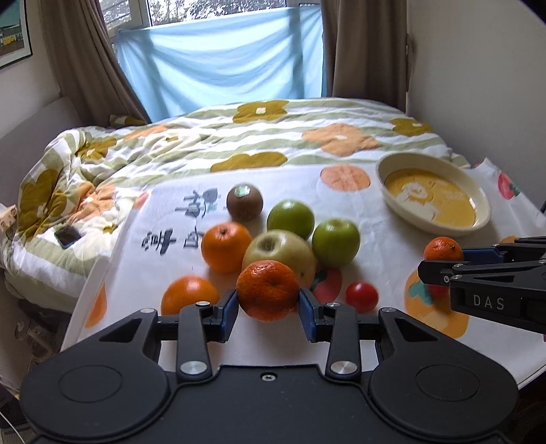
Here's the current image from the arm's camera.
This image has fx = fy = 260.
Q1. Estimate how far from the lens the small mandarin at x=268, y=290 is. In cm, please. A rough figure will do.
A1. Its depth is about 14 centimeters.

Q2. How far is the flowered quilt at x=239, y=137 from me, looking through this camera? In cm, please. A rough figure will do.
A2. Close to 97 centimeters.

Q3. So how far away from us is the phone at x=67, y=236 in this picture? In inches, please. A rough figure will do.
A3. Roughly 26 inches.

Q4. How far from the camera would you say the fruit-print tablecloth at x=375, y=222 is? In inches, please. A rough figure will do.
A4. 12 inches, roughly.

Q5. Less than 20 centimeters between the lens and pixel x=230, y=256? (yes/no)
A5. No

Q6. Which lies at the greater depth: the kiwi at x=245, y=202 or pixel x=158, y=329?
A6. The kiwi at x=245, y=202 is the farther one.

